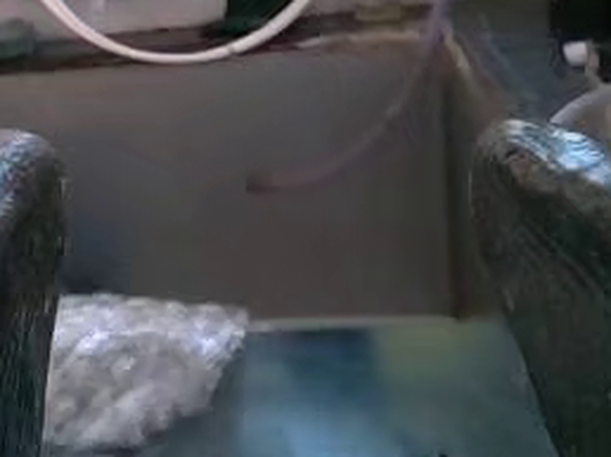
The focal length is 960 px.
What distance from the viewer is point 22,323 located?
0.254 ft

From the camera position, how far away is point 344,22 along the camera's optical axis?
0.70 metres

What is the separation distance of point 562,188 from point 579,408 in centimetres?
1.9

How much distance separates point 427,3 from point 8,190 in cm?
63.7

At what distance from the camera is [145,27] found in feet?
2.38

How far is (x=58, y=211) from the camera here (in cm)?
9.6

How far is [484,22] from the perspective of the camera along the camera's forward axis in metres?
0.64

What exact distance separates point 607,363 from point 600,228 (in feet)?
0.03

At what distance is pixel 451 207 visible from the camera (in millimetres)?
697

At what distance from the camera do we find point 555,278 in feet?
0.29

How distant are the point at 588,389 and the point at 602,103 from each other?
0.30m

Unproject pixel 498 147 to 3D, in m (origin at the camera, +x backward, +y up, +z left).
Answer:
(-0.101, 0.009, -0.019)

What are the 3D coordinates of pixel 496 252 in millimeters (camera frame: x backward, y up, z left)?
(-104, -2, -19)

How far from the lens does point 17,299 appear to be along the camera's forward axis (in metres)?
0.07

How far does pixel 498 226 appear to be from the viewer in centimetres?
10.2

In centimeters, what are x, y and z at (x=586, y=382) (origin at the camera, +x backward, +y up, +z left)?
(-8.4, -1.2, -2.2)

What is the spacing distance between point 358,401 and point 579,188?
0.18m
